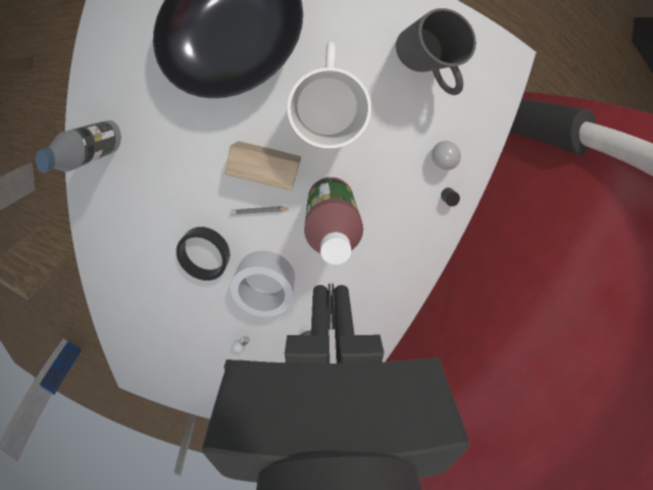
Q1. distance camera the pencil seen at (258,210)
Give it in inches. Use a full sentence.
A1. The pencil seen at (258,210) lies at roughly 16.2 in from the camera.

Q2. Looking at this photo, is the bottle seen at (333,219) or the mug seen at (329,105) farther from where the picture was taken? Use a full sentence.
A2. Of the bottle seen at (333,219) and the mug seen at (329,105), the more distant from the viewpoint is the mug.

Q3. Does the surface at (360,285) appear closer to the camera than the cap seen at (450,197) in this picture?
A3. Nope.

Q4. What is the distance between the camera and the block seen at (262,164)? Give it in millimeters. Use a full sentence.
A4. The estimated depth of the block seen at (262,164) from the camera is 345 mm.

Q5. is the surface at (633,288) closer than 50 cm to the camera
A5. Yep.

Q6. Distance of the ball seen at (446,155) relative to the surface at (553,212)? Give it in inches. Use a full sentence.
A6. The 3D distance between the surface at (553,212) and the ball seen at (446,155) comes to 11.5 in.

